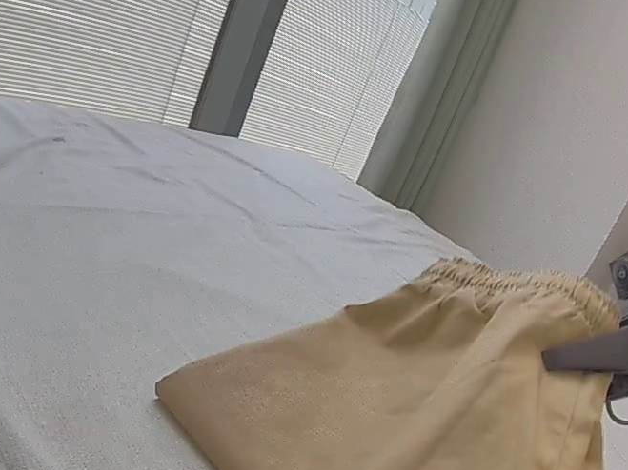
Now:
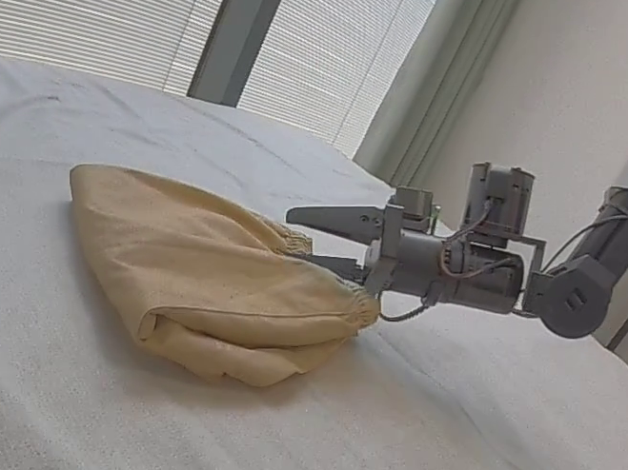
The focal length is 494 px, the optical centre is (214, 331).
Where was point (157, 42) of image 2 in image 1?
[156, 75]
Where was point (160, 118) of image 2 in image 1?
[166, 154]
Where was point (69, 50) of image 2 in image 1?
[69, 88]
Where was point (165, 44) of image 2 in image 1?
[162, 75]
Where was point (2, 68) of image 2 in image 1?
[5, 109]
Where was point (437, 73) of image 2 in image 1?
[435, 90]
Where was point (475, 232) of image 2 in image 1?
moved
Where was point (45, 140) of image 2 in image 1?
[53, 183]
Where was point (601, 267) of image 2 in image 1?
moved
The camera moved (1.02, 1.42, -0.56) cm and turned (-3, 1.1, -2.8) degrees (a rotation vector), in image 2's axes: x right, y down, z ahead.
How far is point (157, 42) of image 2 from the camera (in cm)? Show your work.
In image 1: (156, 75)
Lens distortion: too large to triangulate
Depth ≈ 127.1 cm
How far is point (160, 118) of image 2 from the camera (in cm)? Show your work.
In image 1: (166, 154)
Lens distortion: too large to triangulate
Depth ≈ 90.5 cm
